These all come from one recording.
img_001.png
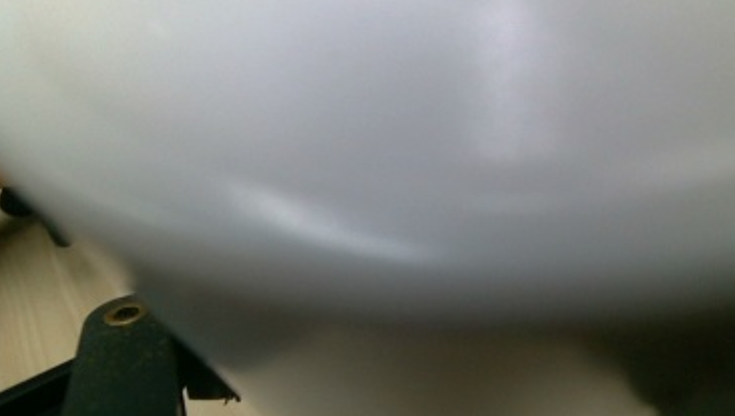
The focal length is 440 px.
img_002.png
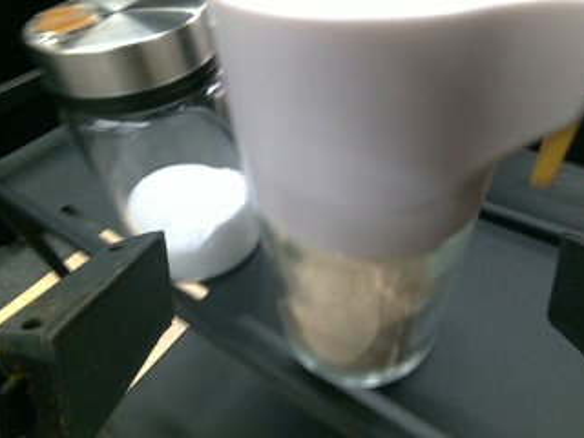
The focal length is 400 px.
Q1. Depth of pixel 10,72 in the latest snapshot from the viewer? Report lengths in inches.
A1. Around 44.8 in.

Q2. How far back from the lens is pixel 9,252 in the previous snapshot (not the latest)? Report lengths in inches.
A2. Approximately 12.0 in.

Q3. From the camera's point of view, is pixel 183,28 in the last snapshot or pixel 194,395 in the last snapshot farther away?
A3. pixel 194,395 in the last snapshot

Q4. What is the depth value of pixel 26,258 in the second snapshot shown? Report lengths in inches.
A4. It's about 58.4 in away.

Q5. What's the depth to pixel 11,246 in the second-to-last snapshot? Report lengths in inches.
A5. Depth: 12.1 in.

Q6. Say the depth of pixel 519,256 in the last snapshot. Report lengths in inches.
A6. I'd say 10.2 in.

